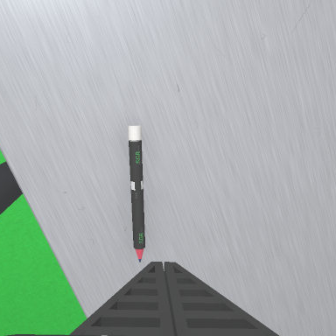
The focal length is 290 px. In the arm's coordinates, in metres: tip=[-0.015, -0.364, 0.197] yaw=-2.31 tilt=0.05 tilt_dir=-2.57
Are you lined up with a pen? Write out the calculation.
Pen: at (137, 188)
Spot straight below the gripper: (147, 189)
Offset right in the picture ≈ -0.008 m
Offset up in the picture ≈ 0.005 m
Picture right, in the arm's axes = (cos(yaw), sin(yaw)) = (cos(-2.31), sin(-2.31)) = (-0.674, -0.739)
Picture up, in the arm's axes = (-sin(yaw), cos(yaw)) = (0.739, -0.674)
Move = offset right * picture right + offset up * picture up = -0.008 * (-0.674, -0.739) + 0.005 * (0.739, -0.674) = (0.009, 0.003) m
Goal = tip + move = (-0.015, -0.364) + (0.009, 0.003) = (-0.006, -0.361) m
Distance to move = sqrt(0.009^2 + 0.003^2) = 0.009 m
Lined up (within 0.02 m)? 0.009 < 0.02, so yes
